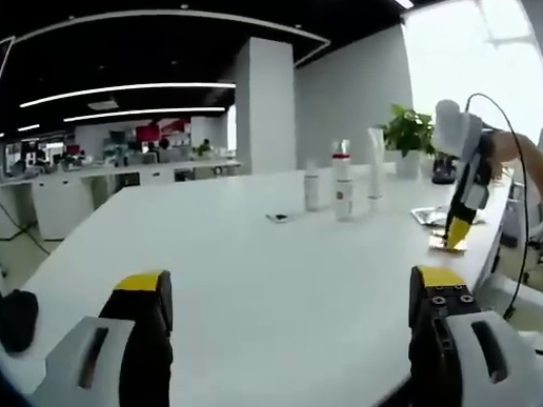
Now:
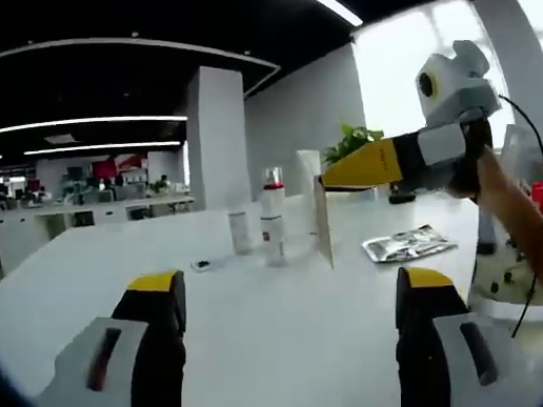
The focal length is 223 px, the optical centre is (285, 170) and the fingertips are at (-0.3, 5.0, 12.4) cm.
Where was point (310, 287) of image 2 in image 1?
[370, 244]
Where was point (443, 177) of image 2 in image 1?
[472, 165]
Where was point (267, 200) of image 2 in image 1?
[343, 166]
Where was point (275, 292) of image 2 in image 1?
[341, 245]
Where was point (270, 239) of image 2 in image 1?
[343, 198]
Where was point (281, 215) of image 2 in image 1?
[352, 179]
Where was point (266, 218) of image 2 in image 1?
[342, 180]
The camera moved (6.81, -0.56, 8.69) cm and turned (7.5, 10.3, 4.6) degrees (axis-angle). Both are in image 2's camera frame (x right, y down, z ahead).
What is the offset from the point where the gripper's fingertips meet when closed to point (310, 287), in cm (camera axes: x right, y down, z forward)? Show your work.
Same point in image 1: (370, 244)
Lens distortion: too large to triangulate
Depth by eye ≈ 26.5 cm
Right of the camera ≈ 3.3 cm
Down from the camera ≈ 15.5 cm
Offset = (right, down, depth) - fingertips = (3.3, 15.5, 26.5) - (-0.3, 5.0, 12.4) = (3.6, 10.5, 14.1) cm
Between the fingers? no
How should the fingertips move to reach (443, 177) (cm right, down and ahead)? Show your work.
Same point in image 1: (472, 165)
Lens distortion: too large to triangulate
Depth by eye ≈ 13.3 cm
Right of the camera ≈ 11.5 cm
Down from the camera ≈ 0.5 cm
Offset = (right, down, depth) - fingertips = (11.5, 0.5, 13.3) - (-0.3, 5.0, 12.4) = (11.8, -4.5, 0.9) cm
Between the fingers? no
